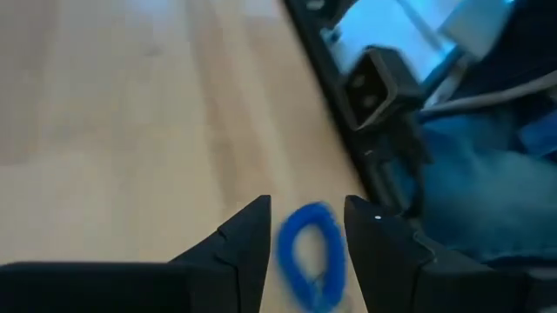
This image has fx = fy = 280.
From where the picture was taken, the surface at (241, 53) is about 23.4cm away.
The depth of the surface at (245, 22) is 25.8cm.
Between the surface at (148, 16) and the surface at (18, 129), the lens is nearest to the surface at (18, 129).
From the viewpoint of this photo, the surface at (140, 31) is 21.7cm away.
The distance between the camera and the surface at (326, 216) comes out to 16.8cm.
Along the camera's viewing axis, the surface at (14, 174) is 14.4cm out.
